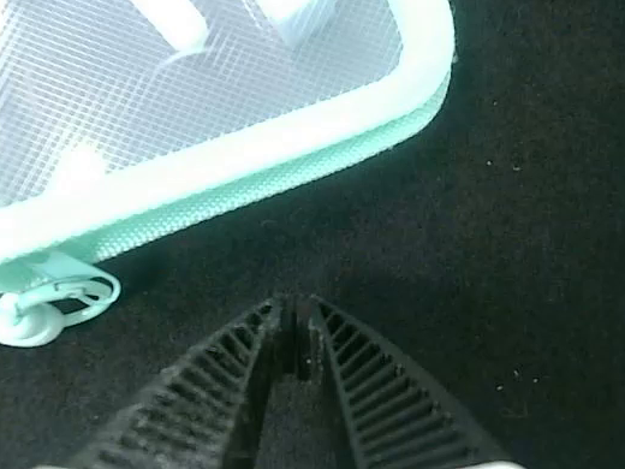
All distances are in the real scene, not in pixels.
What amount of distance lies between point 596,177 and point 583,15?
0.175 ft

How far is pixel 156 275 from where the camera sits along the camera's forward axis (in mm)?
172

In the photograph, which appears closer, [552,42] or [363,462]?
[363,462]

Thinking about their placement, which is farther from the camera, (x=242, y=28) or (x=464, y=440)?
(x=242, y=28)

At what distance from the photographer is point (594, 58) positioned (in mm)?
172

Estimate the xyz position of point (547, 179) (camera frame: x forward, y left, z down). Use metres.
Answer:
(0.168, -0.073, -0.017)

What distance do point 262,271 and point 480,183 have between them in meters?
0.073

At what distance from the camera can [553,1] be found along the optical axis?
175mm

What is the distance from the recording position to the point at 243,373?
10.8 centimetres

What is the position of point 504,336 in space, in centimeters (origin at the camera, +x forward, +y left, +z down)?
(16.3, -5.8, 3.1)

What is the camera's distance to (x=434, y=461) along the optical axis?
3.41 inches

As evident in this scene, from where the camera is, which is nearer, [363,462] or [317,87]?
[363,462]

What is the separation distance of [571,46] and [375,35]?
64mm

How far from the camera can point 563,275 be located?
0.164 metres

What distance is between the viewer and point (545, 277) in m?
0.164

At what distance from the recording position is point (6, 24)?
0.176 meters

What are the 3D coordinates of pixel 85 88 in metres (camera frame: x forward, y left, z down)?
(0.173, 0.070, -0.045)

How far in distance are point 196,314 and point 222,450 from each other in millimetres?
85

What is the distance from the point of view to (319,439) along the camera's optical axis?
6.50 inches

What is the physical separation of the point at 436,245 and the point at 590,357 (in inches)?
2.21
